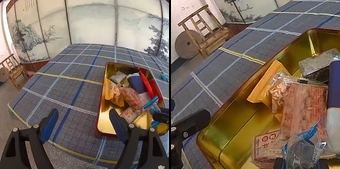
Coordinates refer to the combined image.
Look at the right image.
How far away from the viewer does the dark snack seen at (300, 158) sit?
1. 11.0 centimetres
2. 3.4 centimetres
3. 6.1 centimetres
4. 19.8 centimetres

1

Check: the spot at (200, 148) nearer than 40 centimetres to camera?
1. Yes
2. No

1

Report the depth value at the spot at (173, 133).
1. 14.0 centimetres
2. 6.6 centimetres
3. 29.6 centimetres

1

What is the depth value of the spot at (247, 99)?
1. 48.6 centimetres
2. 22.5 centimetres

2

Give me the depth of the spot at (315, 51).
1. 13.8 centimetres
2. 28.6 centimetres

2

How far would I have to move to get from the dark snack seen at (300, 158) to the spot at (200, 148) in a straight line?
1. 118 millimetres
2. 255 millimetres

1

